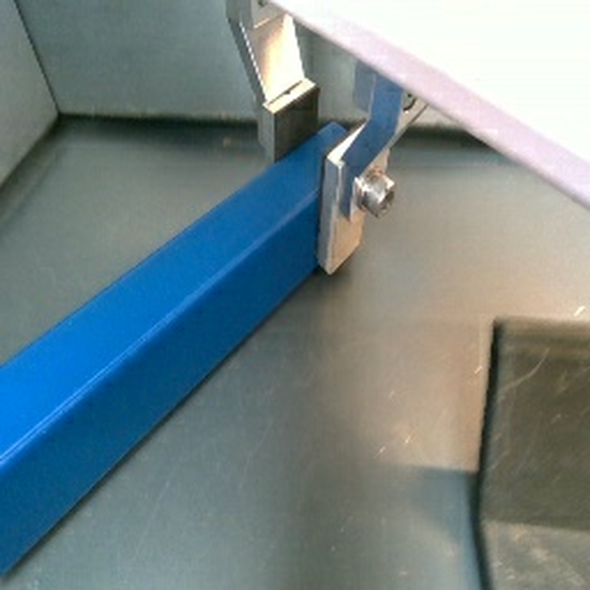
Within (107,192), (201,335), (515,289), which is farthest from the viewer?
(107,192)

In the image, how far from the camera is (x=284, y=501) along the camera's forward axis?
4.19 inches

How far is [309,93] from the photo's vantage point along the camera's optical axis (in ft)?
0.474

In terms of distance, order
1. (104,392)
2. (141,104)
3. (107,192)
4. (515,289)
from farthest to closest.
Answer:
(141,104)
(107,192)
(515,289)
(104,392)

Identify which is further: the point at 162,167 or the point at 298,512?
the point at 162,167

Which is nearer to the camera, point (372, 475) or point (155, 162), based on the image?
point (372, 475)

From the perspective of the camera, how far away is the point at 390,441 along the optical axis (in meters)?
0.115

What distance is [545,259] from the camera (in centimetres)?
15.5

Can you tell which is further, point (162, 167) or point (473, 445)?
point (162, 167)

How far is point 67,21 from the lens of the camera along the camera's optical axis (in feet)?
0.678

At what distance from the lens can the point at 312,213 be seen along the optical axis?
5.44 inches

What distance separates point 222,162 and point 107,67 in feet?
0.269

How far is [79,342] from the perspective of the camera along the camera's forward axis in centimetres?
10.5

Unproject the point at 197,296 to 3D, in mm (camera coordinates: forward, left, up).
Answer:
(115, 29, 0)

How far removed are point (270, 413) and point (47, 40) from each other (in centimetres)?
21.4

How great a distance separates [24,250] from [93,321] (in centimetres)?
8.5

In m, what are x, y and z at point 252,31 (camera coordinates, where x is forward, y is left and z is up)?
(0.129, 0.013, 0.072)

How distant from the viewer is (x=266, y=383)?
127 mm

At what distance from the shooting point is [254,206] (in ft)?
0.436

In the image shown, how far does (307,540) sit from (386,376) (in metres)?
0.049

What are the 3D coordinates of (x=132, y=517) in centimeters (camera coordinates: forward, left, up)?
(10.4, 4.5, -4.8)

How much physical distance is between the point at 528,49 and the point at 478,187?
0.447 feet

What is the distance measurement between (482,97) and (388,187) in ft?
0.204
